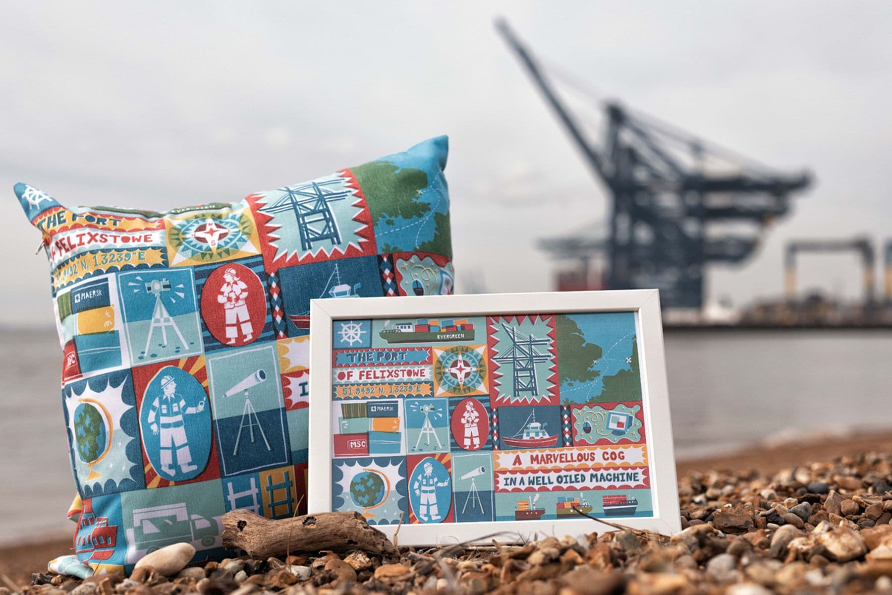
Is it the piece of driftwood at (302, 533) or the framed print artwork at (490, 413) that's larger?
The framed print artwork
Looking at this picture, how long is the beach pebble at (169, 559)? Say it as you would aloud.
Five centimetres
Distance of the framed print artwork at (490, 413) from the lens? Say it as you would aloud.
Eighty-seven centimetres
